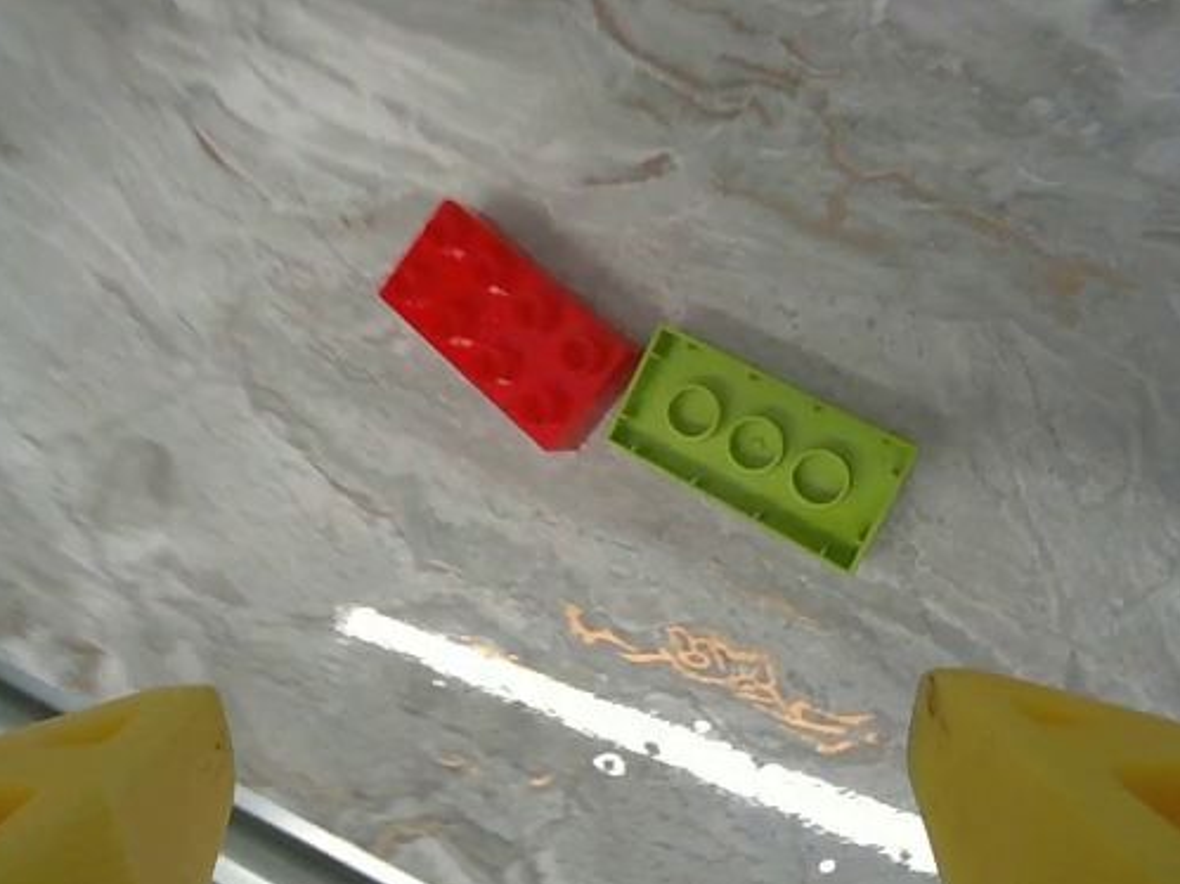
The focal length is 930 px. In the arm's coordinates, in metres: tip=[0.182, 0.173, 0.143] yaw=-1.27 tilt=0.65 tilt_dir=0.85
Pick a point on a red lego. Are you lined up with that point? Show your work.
Red lego: at (511, 329)
Where the gripper would land, going straight down: (779, 574)
Offset right in the picture ~ -0.058 m
Offset up in the picture ~ 0.060 m
Picture right, in the arm's axes = (cos(yaw), sin(yaw)) = (cos(-1.27), sin(-1.27)) = (0.296, -0.955)
Picture up, in the arm's axes = (-sin(yaw), cos(yaw)) = (0.955, 0.296)
Move = offset right * picture right + offset up * picture up = -0.058 * (0.296, -0.955) + 0.060 * (0.955, 0.296) = (0.040, 0.073) m
New position = tip + move = (0.182, 0.173) + (0.040, 0.073) = (0.222, 0.246) m
Length of the move = sqrt(0.040**2 + 0.073**2) = 0.083 m
Lined up (within 0.02 m)? 0.083 >= 0.02, so no
